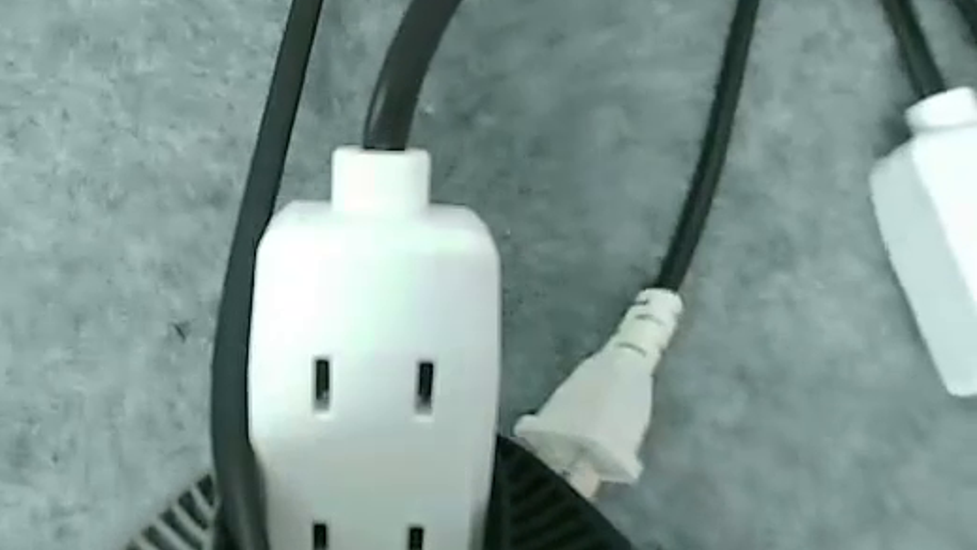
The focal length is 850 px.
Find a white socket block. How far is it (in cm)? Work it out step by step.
Pixel: (377, 287)
Edge pixels: (249, 372), (497, 378)
Span in the image = sqrt((497 - 249)^2 + (378 - 372)^2) = 248 px
Real span: about 3.1 cm
Distance from the camera = focal length * real span / span in the image = 850 * 3.1 / 248 = 10.6 cm
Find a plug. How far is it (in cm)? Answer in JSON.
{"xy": [590, 428], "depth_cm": 14.6}
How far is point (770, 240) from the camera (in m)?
0.17
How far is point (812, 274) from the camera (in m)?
0.17
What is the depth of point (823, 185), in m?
0.17
